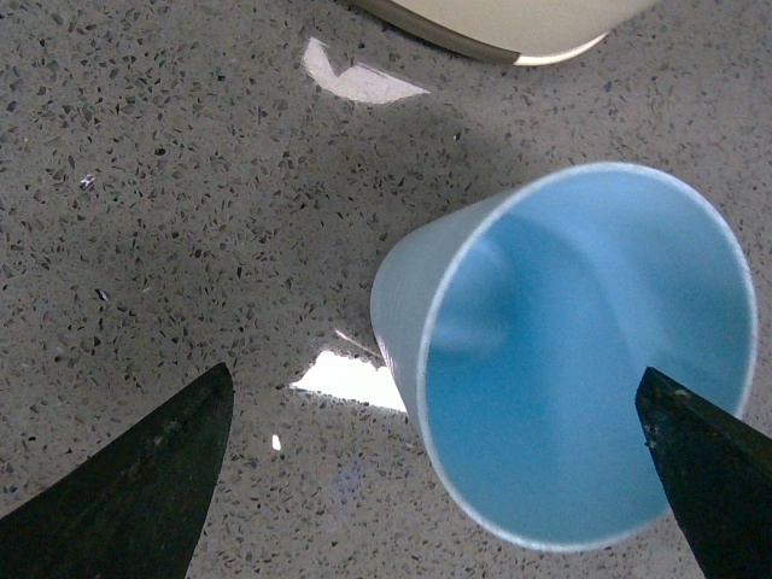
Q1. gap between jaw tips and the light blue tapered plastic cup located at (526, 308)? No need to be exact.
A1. 0.08 metres

